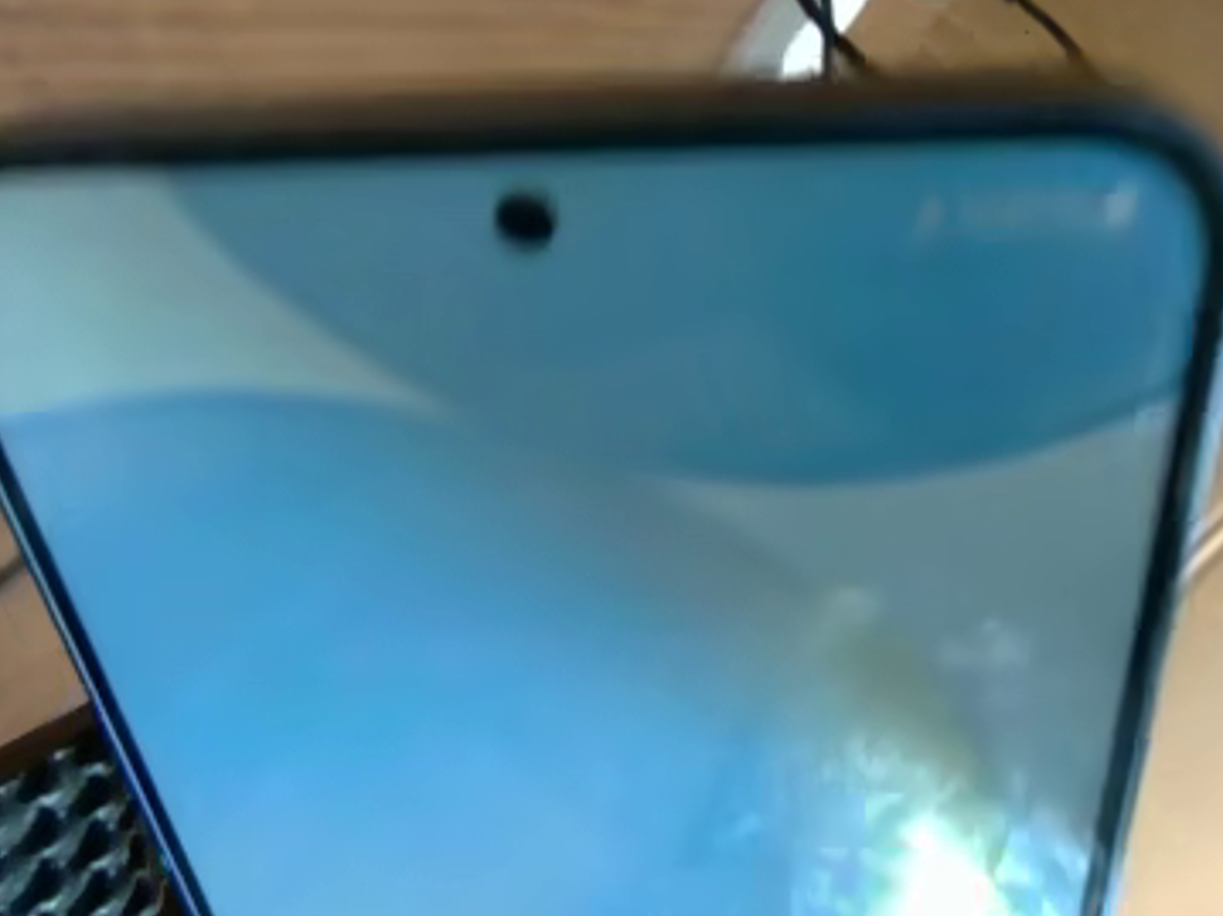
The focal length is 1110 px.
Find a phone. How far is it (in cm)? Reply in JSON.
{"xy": [601, 440], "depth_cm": 6.7}
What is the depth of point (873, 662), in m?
0.07
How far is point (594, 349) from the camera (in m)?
0.06
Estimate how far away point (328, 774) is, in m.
0.08
